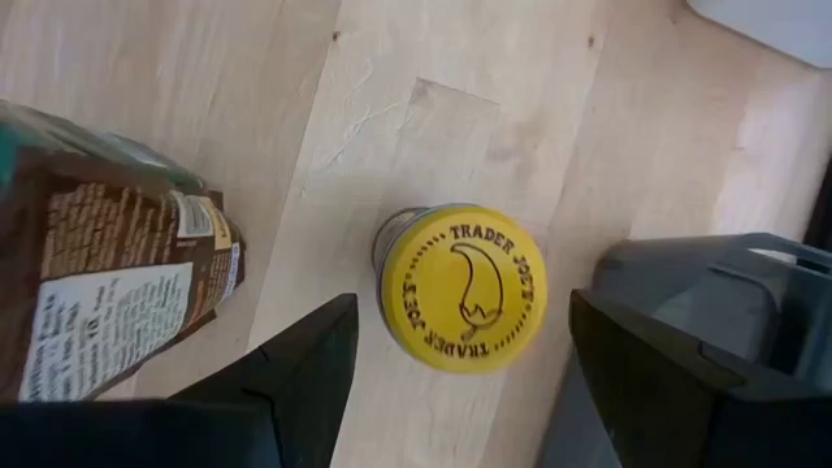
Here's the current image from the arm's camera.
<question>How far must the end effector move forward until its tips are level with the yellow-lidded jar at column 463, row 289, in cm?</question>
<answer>1 centimeter</answer>
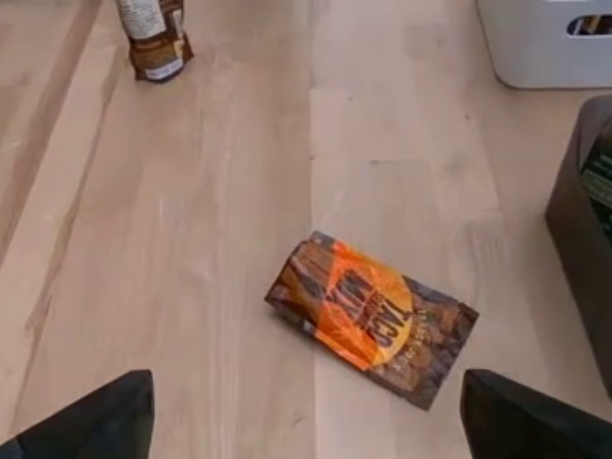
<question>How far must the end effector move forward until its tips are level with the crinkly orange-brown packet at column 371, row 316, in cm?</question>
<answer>22 centimeters</answer>
